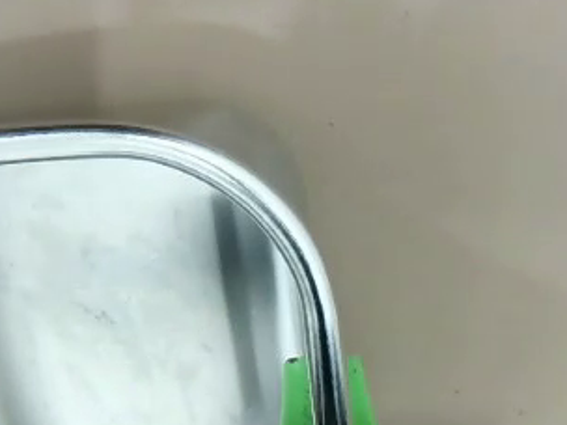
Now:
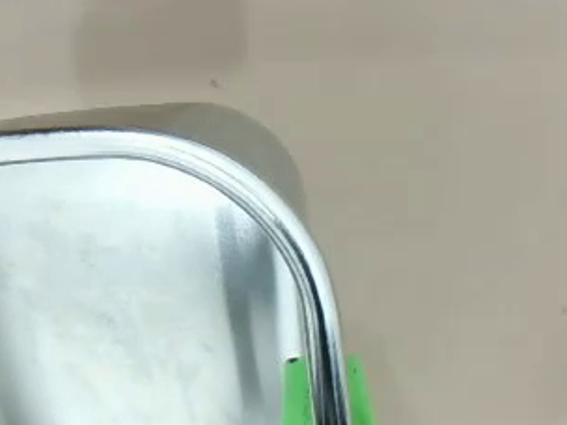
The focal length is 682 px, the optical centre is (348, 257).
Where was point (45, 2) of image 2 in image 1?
out of view
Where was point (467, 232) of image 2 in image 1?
out of view
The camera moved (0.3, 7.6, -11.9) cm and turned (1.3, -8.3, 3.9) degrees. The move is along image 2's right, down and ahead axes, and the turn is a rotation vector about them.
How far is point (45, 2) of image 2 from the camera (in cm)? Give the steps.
Same point in image 1: out of view, so can't triangulate
Depth by eye: about 26.9 cm
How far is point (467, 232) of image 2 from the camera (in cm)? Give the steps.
Same point in image 1: out of view, so can't triangulate
Depth by eye: about 29.5 cm
